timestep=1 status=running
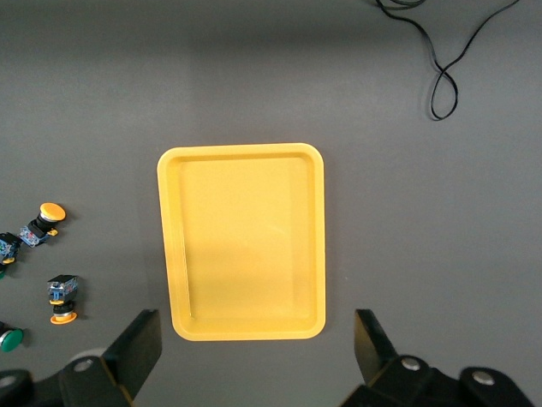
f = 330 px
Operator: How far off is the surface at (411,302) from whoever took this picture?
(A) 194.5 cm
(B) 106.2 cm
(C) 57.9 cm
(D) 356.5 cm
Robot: (C)
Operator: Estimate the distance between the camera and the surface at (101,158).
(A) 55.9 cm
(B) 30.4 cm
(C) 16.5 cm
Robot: (A)
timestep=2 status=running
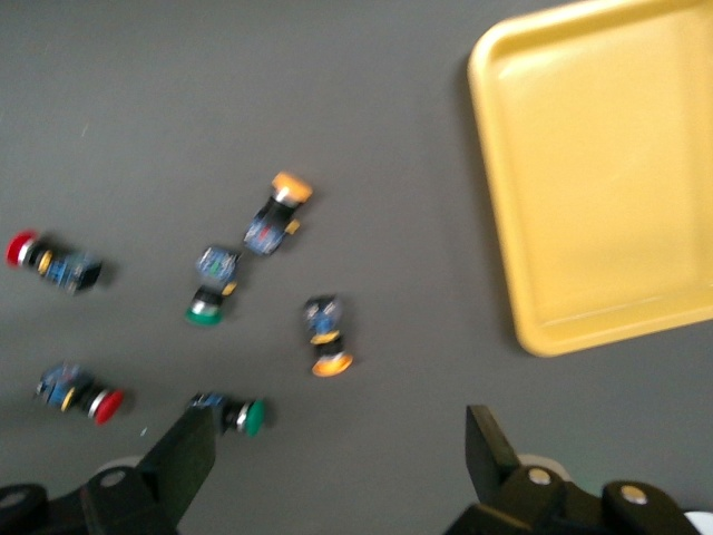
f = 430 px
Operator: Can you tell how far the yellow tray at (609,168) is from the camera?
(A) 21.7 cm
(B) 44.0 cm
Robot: (B)
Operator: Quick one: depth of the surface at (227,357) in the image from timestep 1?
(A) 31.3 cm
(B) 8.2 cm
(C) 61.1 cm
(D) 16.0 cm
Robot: (C)
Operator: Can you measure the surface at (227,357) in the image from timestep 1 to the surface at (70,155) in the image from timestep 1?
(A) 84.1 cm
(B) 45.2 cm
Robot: (B)
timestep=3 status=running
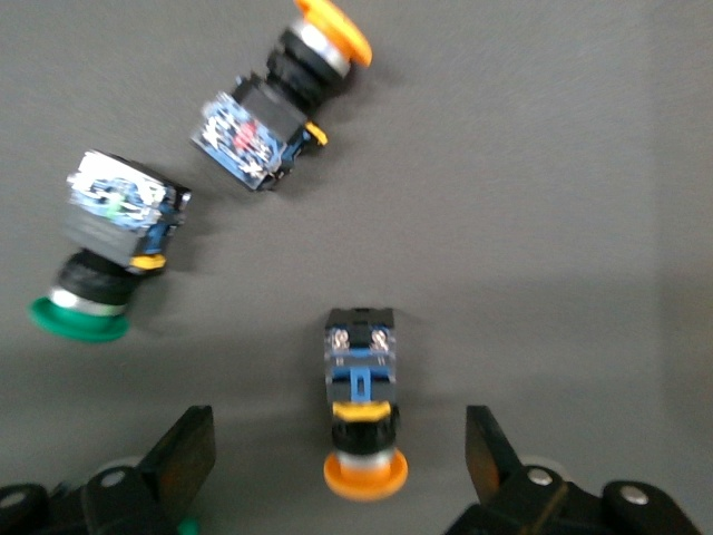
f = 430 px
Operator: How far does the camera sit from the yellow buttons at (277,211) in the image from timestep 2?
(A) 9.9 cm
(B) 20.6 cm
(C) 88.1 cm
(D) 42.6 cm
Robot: (D)
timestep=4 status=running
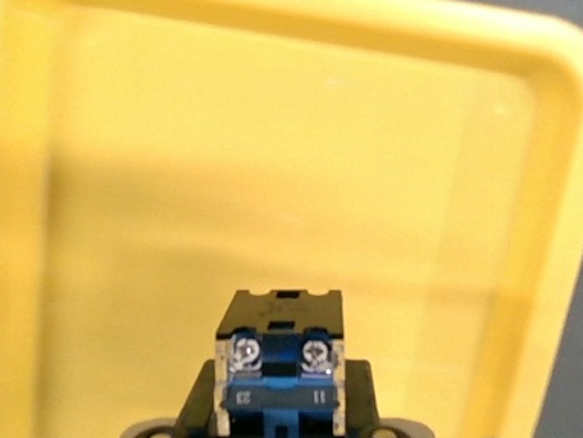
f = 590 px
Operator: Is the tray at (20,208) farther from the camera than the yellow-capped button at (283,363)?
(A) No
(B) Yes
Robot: (B)
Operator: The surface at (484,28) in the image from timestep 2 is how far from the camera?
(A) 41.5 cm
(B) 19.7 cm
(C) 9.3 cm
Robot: (A)
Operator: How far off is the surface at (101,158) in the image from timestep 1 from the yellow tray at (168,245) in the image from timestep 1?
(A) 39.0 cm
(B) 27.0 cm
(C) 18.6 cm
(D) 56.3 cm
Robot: (C)
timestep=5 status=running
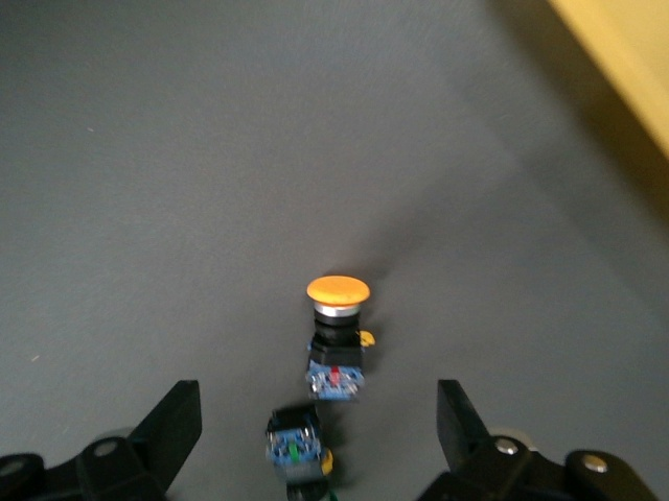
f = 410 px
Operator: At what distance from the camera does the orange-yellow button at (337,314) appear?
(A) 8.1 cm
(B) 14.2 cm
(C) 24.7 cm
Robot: (C)
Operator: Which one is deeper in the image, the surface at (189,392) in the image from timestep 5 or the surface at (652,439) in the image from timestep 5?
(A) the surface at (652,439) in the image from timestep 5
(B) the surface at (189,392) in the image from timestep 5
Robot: (A)
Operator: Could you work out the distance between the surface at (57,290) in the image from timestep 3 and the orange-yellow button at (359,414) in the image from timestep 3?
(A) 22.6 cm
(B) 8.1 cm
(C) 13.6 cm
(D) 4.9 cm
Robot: (C)
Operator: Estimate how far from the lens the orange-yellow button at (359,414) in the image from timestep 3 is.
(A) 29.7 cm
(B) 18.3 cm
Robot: (B)
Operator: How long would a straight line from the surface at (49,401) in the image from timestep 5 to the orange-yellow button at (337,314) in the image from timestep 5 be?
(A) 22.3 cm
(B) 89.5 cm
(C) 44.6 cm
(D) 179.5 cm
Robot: (A)
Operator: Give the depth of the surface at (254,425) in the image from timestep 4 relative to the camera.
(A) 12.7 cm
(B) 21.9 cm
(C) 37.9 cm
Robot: (A)
